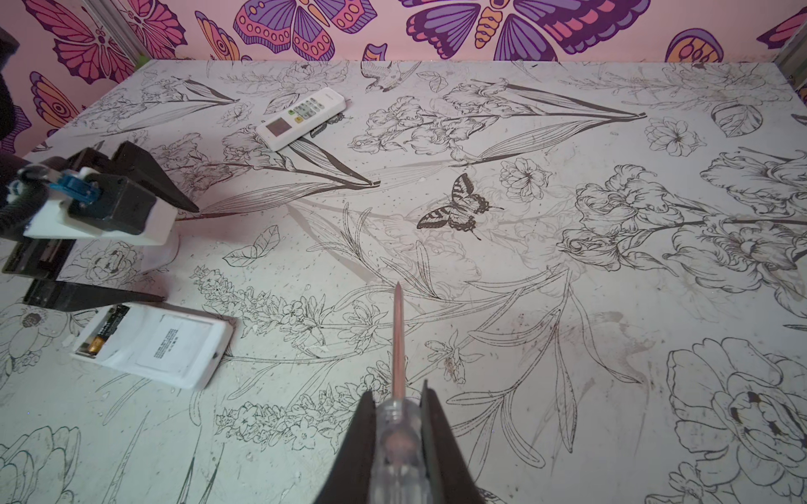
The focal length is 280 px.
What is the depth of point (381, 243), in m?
0.30
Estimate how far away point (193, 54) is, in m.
0.65
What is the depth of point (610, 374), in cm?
21.1
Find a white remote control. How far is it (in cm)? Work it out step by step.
Location: (312, 111)
Endpoints: (264, 140), (339, 94)
Size in pixels = √((339 - 264)² + (140 - 94)²) = 88 px
Real size ≈ 12.9 cm
Distance from the camera = focal length · real size / size in pixels = 280 · 12.9 / 88 = 41.0 cm
